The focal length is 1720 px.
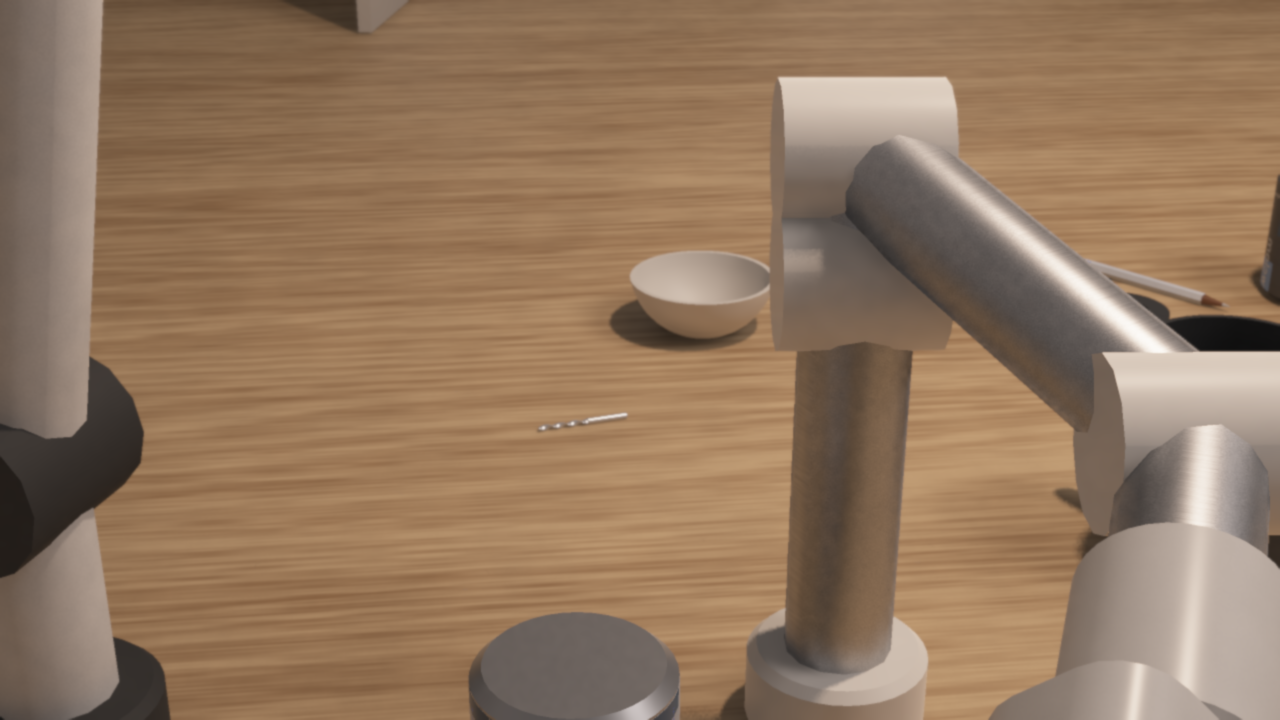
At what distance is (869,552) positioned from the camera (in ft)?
2.167

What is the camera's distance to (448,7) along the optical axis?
6.192ft

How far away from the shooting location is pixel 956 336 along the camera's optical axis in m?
1.073

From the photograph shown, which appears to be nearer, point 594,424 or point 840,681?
point 840,681

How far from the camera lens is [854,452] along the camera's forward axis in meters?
0.641

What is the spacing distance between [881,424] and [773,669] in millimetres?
115

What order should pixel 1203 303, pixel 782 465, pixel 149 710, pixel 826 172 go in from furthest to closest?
pixel 1203 303 → pixel 782 465 → pixel 149 710 → pixel 826 172

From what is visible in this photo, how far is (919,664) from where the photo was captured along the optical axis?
2.265 ft

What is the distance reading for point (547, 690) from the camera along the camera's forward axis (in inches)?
20.62

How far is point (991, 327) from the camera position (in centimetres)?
55.9

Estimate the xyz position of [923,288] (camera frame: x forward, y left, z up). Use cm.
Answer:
(58.9, -9.7, 2.4)

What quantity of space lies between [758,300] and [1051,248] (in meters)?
0.493

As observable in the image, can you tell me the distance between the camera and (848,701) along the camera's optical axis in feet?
2.199

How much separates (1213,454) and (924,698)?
246 millimetres

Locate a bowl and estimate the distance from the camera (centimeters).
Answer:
[701,286], 111.2 centimeters

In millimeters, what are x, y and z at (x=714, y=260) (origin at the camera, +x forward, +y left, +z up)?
(1112, -48, 64)

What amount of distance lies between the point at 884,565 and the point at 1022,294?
6.21 inches

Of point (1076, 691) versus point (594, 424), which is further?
point (594, 424)
